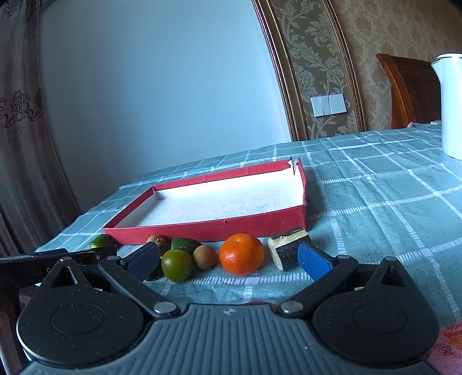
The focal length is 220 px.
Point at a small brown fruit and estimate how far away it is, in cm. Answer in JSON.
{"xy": [204, 255], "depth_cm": 21.4}
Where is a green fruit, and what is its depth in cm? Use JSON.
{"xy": [177, 262], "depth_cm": 20.4}
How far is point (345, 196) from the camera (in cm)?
28.0
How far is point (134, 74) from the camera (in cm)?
84.1
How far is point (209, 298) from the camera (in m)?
0.181
